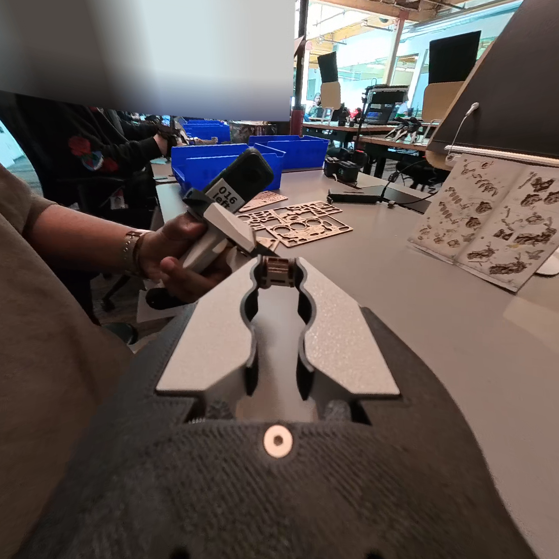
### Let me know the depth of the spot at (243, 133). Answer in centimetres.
Roughly 114.6 cm from the viewpoint.

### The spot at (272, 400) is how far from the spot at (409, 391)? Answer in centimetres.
approx 16.9 cm

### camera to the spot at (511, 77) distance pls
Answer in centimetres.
38.0 cm, roughly.

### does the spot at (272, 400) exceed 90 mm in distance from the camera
Yes.

